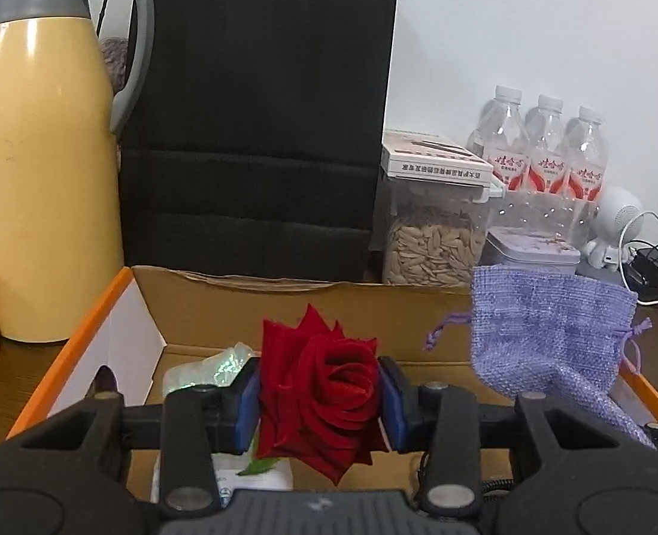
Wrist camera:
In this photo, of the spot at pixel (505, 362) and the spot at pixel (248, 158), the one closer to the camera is the spot at pixel (505, 362).
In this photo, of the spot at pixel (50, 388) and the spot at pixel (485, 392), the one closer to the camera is the spot at pixel (50, 388).
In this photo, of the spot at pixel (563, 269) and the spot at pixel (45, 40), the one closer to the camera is the spot at pixel (45, 40).
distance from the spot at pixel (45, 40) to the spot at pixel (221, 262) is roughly 27.3 centimetres
